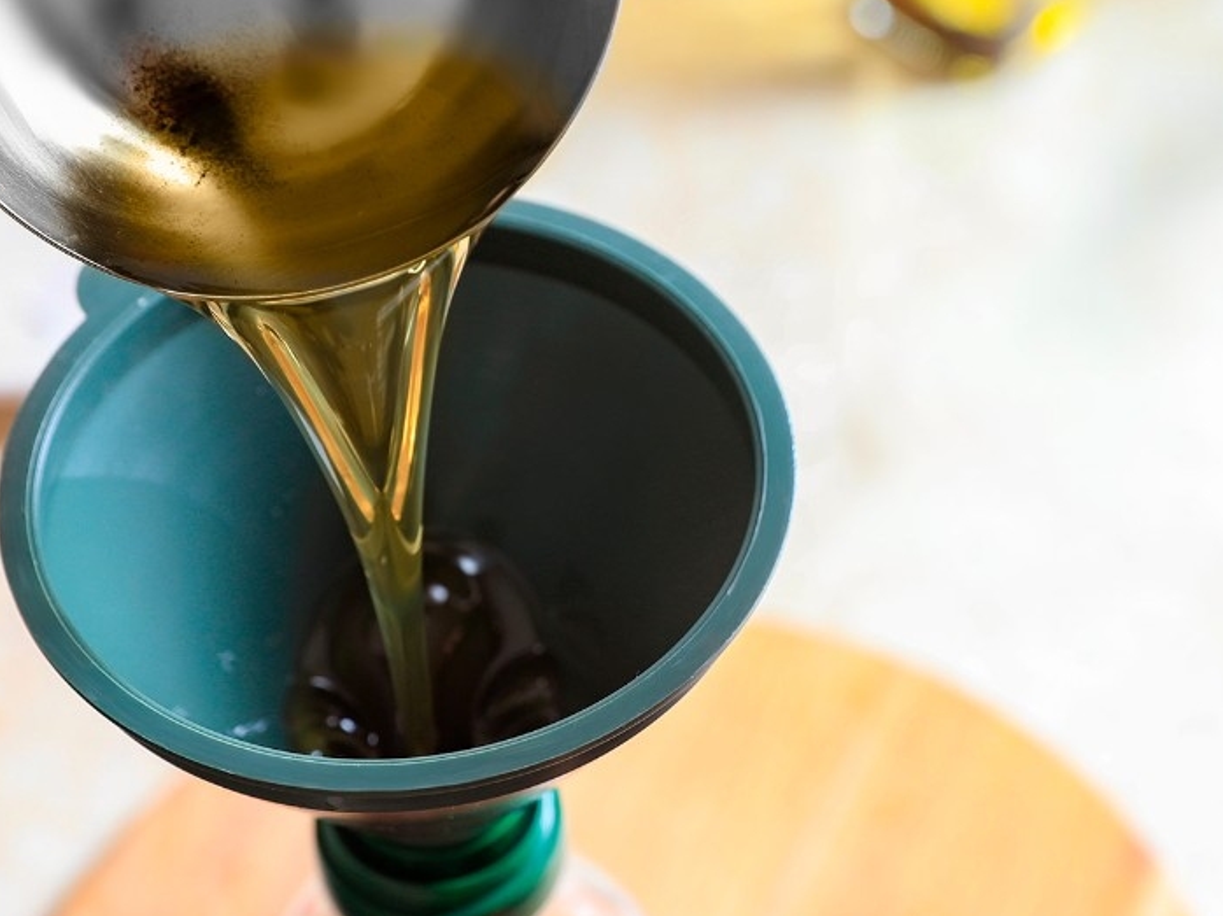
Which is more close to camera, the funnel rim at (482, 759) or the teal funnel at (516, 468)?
Looks like the funnel rim.
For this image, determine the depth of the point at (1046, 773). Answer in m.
Its depth is about 0.648 m.
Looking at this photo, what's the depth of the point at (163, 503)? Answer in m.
About 0.487 m from the camera.
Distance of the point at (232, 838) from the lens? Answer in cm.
It's about 63.4 cm away.
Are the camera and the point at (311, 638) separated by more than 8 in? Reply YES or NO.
YES.
